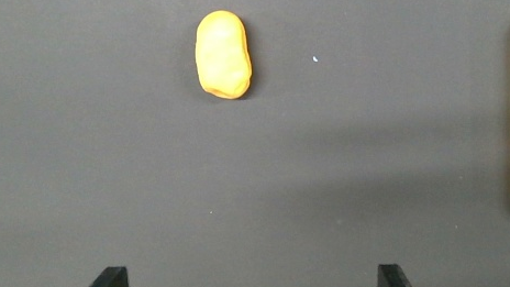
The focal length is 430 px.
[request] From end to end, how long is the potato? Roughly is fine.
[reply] I'd guess 9 centimetres.
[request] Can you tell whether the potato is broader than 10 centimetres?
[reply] no
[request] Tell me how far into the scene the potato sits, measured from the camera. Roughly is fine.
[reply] Approximately 44 centimetres.
